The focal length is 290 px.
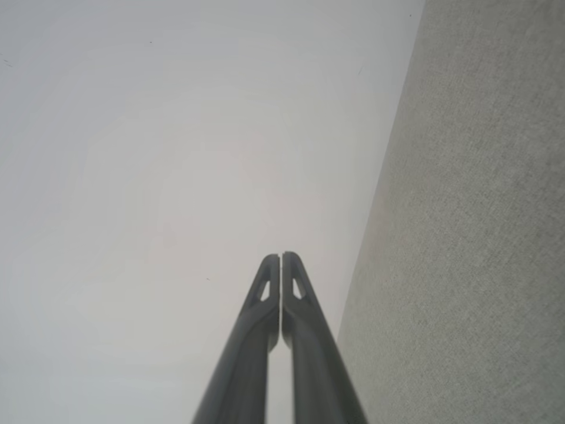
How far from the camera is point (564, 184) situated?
137 mm

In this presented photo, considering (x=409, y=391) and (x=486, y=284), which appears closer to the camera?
(x=486, y=284)

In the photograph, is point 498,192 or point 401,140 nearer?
point 498,192

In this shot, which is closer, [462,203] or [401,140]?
[462,203]

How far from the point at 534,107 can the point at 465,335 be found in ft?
0.505

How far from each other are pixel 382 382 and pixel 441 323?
166 millimetres

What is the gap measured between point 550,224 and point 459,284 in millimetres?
83

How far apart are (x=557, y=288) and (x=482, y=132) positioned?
0.351 ft

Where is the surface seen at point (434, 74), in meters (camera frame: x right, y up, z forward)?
(0.141, 0.128, 0.266)

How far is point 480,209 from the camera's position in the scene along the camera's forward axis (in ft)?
0.637

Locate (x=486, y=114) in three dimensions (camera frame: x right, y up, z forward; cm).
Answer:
(13.6, 6.5, 19.0)

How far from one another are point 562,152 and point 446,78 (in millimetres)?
136

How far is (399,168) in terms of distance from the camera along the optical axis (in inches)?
13.15

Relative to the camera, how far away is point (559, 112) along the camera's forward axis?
0.454 ft

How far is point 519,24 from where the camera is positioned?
0.164 meters

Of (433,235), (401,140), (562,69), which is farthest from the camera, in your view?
(401,140)

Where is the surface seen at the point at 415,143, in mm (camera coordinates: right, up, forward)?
(137, 71, 297)

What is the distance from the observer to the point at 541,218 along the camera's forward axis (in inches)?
5.87

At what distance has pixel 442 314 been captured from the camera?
23.1cm

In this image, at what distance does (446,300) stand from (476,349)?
0.041 meters

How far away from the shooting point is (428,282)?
0.255 meters

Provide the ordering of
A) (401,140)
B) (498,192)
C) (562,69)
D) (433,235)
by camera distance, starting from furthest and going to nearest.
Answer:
(401,140), (433,235), (498,192), (562,69)

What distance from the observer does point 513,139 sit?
0.551ft
